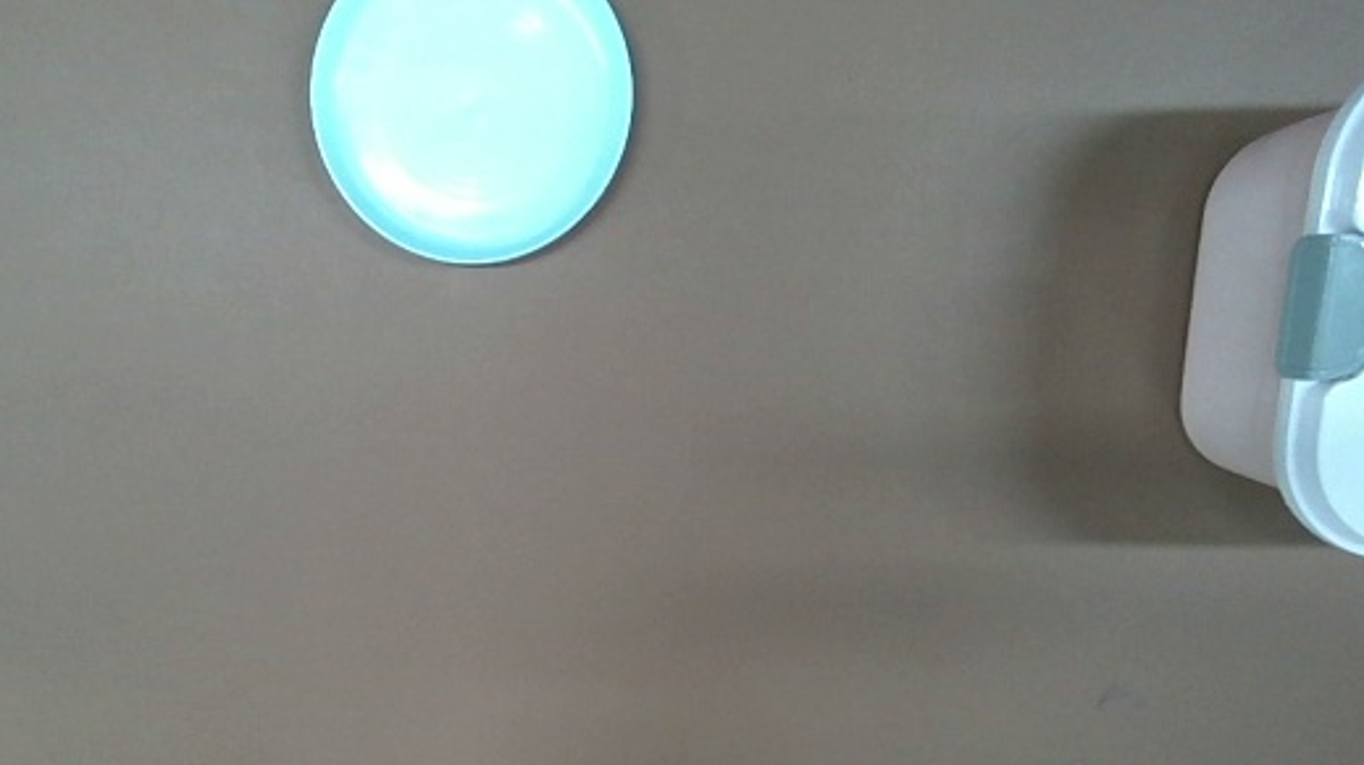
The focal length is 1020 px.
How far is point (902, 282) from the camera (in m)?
0.610
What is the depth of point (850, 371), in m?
0.622
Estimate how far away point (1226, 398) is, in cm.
55.3
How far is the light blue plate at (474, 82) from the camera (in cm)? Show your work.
Physical span: about 18.5 cm
Opposite edges: (311, 94), (632, 94)
Apparent span = 632 - 311 = 321 px
Depth = focal length * physical span / apparent span = 1020 * 18.5 / 321 = 58.8 cm
